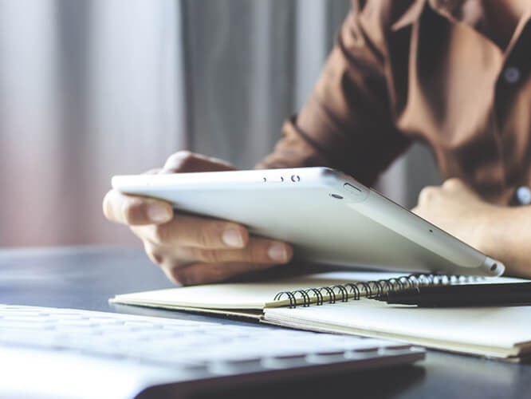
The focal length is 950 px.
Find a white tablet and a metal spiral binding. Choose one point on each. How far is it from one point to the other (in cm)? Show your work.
White tablet: pixel (319, 219), depth ≈ 55.0 cm
Metal spiral binding: pixel (365, 289), depth ≈ 53.8 cm
Gap in the image plane ≈ 4.7 cm
Depth gap = 55.0 − 53.8 = 1.2 cm
Total distance = √(gap in the image plane² + depth gap²) = √(4.7² + 1.2²) = 4.9 cm
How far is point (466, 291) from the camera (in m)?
0.496
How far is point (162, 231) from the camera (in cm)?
66.0
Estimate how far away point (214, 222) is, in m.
0.632
